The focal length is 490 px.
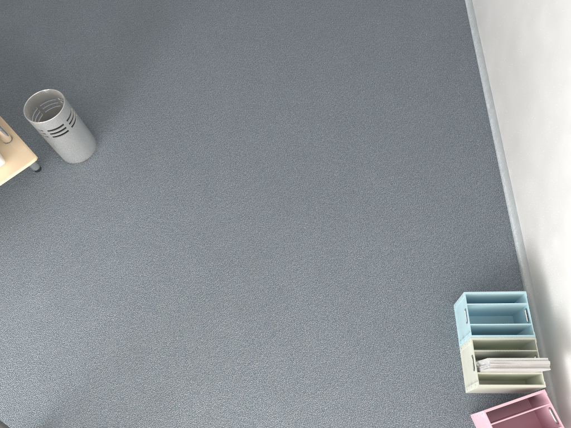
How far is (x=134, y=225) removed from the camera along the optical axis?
98.8 inches

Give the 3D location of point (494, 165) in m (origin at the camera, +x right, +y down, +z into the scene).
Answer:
(1.05, -0.24, 2.49)

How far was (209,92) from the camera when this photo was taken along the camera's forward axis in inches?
112

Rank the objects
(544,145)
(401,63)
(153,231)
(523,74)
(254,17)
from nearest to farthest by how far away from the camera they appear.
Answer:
(544,145)
(523,74)
(153,231)
(401,63)
(254,17)

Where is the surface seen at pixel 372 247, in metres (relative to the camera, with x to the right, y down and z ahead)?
(0.41, 0.16, 2.35)

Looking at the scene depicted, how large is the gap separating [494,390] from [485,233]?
73 centimetres

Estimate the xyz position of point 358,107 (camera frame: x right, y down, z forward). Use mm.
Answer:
(403, -587, 2717)

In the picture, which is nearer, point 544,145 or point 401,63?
point 544,145

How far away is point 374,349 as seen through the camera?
2138 millimetres

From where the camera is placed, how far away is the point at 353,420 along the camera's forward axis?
2020 millimetres

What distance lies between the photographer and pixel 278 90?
2.82 meters

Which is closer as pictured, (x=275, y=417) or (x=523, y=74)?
(x=275, y=417)

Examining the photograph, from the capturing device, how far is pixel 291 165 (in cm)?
259

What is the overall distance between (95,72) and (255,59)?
0.98 meters

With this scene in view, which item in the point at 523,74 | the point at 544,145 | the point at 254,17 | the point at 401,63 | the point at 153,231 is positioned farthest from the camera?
the point at 254,17

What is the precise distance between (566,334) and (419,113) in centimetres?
132

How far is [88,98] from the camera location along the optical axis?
9.55 ft

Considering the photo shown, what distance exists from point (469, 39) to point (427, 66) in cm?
32

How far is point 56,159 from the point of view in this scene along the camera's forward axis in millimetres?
2735

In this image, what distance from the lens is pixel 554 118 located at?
1.93 meters

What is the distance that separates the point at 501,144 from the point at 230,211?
142 centimetres

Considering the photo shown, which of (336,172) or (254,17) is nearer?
(336,172)

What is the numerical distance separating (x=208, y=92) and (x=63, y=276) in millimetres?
1276
